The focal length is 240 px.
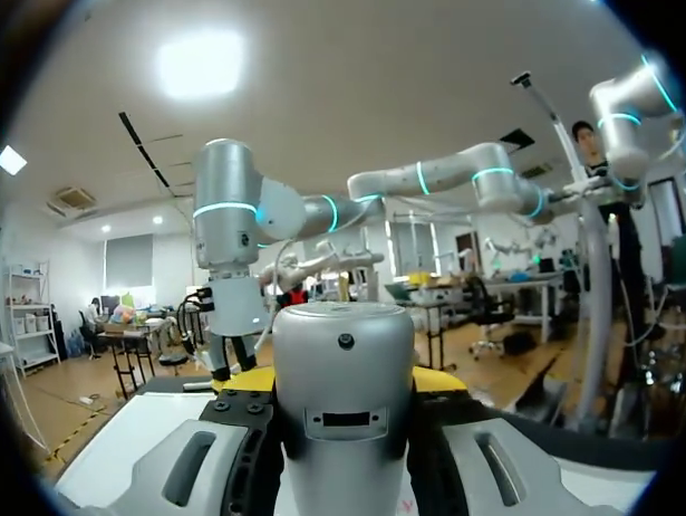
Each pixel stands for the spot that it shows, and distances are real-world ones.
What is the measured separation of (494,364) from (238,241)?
2.484m

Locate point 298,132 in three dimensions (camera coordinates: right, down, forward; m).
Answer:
(-0.498, -1.391, 2.326)

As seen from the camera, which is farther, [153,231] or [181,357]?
[153,231]

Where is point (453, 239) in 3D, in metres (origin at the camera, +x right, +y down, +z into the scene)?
(2.576, -0.448, 5.107)

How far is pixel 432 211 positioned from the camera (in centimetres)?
472.9

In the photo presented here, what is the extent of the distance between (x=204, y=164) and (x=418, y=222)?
5056 mm

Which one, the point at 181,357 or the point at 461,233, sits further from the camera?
the point at 461,233

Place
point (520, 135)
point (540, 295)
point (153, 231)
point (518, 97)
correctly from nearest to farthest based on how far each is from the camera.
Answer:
point (518, 97) < point (520, 135) < point (540, 295) < point (153, 231)

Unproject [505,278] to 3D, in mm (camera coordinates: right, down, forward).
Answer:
(2399, 283, 2888)

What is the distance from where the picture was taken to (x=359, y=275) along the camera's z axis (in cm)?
217.5

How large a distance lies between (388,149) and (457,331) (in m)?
2.942

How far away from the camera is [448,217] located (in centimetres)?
509.8

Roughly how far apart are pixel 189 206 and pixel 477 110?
14.555 feet

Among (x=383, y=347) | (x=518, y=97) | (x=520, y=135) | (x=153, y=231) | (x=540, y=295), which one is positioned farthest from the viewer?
(x=153, y=231)

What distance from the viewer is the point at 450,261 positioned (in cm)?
493.2

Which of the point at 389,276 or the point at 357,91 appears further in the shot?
the point at 389,276

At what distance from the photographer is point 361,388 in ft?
0.213

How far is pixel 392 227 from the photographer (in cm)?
496.3

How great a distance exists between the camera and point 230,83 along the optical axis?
4.411ft

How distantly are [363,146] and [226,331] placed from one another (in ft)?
9.666

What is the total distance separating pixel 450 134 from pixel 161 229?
5174 mm

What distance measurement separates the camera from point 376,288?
7.345 feet

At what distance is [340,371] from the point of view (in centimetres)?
6.5
